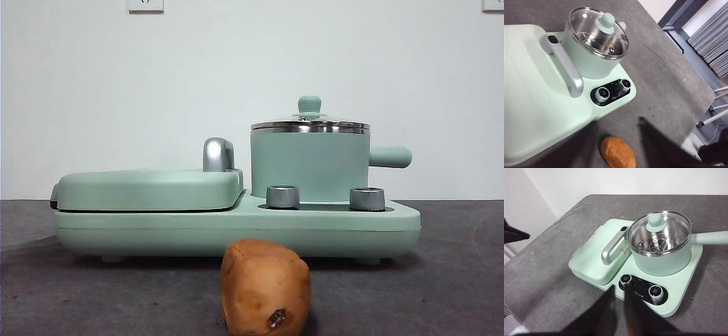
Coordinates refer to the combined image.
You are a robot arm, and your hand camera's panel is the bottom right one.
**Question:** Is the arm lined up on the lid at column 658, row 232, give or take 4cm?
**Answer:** No.

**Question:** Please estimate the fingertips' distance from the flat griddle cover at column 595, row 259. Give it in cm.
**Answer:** Approximately 36.2cm.

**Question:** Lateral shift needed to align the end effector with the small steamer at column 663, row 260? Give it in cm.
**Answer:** Right: 10.0cm.

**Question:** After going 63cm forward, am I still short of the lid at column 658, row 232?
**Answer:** No.

